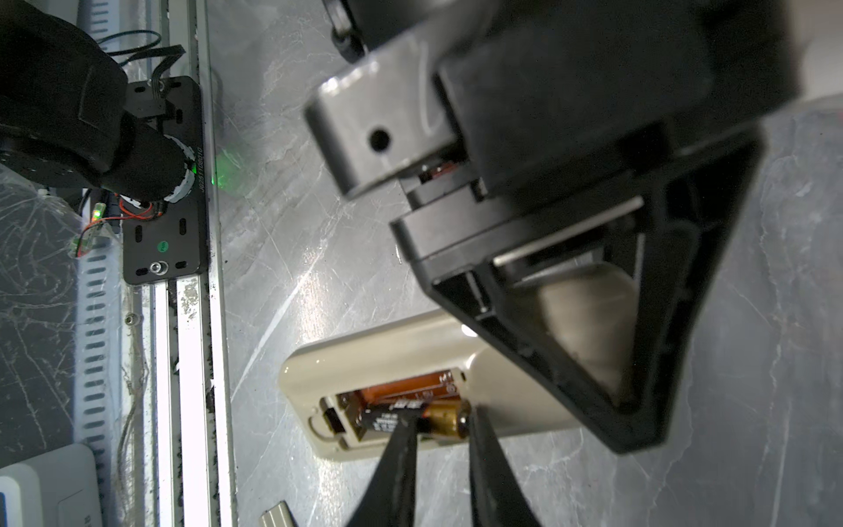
wrist cam says up or down from the tool axis for the remote control at (393,351)?
up

Looking at the gripper, is the remote control at (393,351) off to its left or its right?
left

distance from camera to the remote control at (393,351)? A rough figure will do. Spell it out.
ten centimetres

